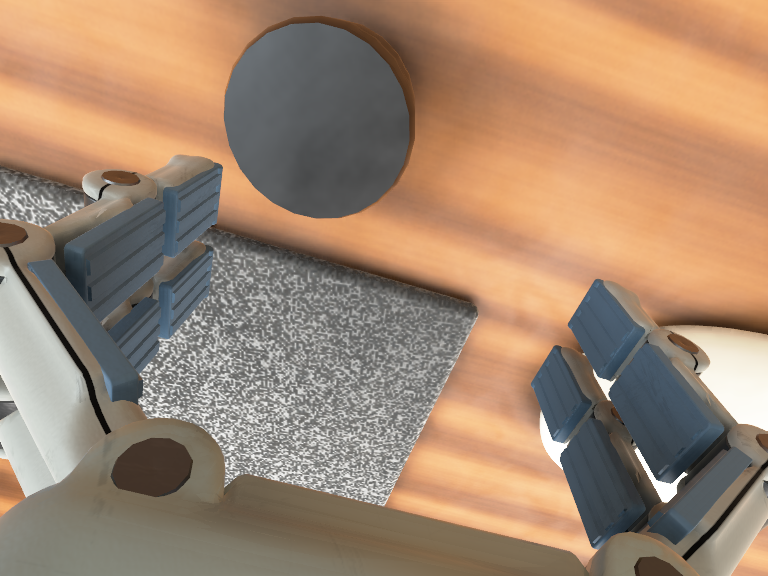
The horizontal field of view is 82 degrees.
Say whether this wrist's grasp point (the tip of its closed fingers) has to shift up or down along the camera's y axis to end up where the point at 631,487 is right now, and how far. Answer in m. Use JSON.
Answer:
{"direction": "down", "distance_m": 0.049}

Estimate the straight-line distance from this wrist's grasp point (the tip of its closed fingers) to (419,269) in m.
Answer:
0.092

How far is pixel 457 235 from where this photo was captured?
0.747 ft

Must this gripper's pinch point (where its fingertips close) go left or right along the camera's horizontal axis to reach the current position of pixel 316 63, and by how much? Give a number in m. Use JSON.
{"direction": "left", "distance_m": 0.026}

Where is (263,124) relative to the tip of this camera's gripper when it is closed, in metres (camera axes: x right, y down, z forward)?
(-0.046, -0.057, 0.008)

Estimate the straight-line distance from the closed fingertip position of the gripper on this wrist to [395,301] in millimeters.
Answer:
87

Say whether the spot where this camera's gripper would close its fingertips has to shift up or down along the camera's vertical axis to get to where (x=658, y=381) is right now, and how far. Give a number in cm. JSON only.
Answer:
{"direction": "down", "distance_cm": 2.3}

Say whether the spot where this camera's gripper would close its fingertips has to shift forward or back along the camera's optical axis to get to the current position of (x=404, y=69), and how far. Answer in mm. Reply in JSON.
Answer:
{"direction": "forward", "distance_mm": 27}

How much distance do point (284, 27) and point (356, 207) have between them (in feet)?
0.208

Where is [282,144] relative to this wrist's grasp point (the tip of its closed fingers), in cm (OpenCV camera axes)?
(-4.0, -5.1, 1.1)

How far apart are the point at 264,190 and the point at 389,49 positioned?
0.230 feet

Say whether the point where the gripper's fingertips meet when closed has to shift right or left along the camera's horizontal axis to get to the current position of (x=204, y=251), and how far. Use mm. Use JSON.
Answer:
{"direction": "left", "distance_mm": 60}

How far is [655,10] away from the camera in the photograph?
0.575 feet

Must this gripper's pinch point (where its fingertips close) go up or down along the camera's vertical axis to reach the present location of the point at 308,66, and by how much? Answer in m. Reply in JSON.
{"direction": "up", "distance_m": 0.073}

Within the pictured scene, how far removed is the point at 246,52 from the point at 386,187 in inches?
2.53

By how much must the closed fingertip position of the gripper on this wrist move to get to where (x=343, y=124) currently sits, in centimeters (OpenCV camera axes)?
(-1.8, -5.7, 0.7)

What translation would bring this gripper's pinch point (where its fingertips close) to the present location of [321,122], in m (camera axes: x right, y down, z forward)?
(-0.025, -0.057, 0.007)

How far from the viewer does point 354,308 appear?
9.43 inches

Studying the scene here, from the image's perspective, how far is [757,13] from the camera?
17.4 centimetres

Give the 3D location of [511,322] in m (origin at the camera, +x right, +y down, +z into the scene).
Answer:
(0.072, 0.020, 0.252)
